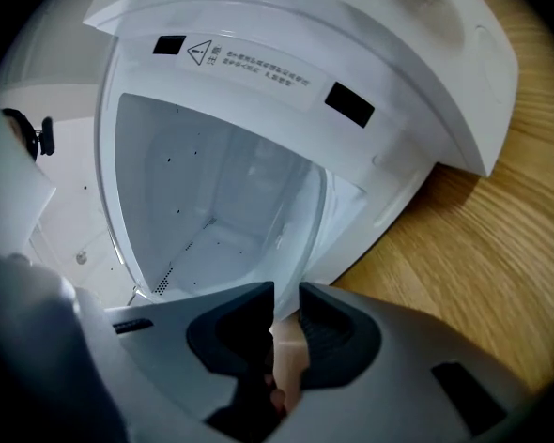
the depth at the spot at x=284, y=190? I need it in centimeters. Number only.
33.0
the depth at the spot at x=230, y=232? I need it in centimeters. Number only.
38.5
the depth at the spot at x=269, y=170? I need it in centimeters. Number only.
30.5
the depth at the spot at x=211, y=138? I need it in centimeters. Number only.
22.2
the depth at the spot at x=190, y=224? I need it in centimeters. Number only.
29.0
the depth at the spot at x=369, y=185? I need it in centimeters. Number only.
6.7
